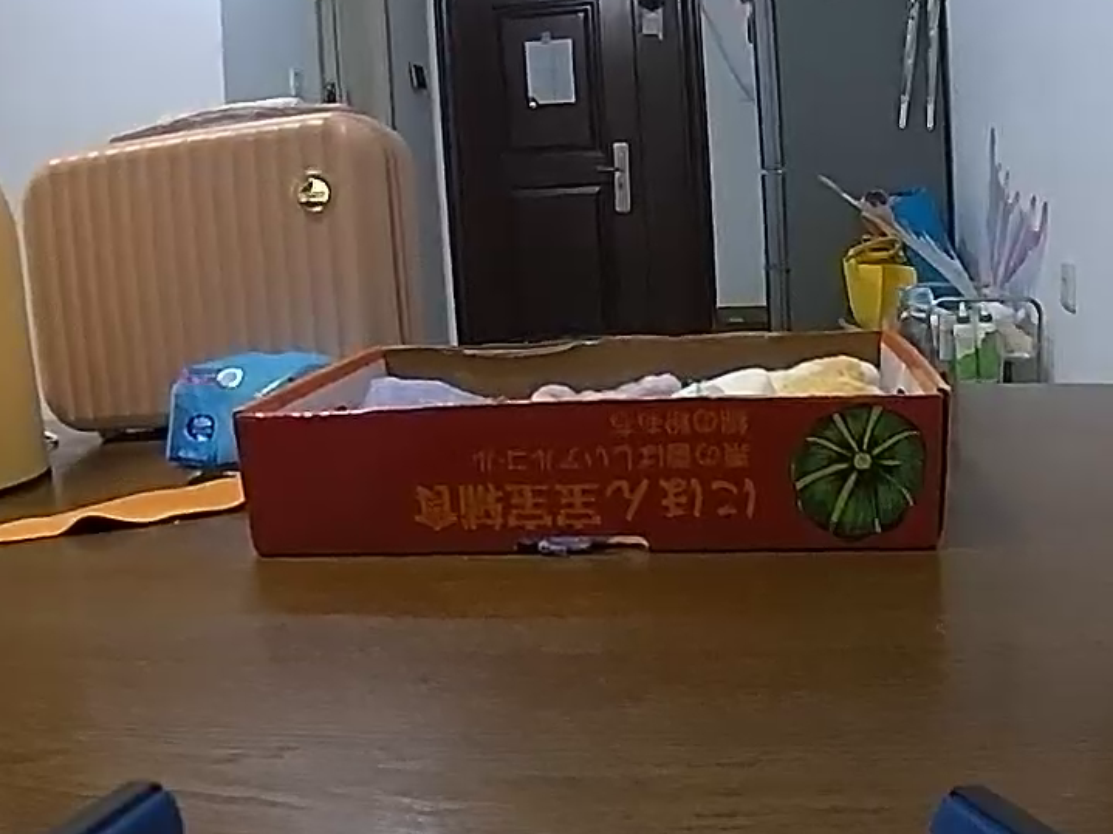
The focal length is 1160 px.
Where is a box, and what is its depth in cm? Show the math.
Location: (338, 472)
Edges: (239, 446), (946, 440)
Size in pixels = sqrt((946 - 239)^2 + (446 - 440)^2) = 707 px
Physical size ≈ 32.3 cm
Distance = focal length * physical size / size in pixels = 1160 * 32.3 / 707 = 53.0 cm
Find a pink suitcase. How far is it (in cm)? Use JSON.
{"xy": [234, 228], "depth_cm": 81.6}
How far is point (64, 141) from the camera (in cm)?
296.1
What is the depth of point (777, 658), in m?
0.39
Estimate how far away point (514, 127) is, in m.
4.89
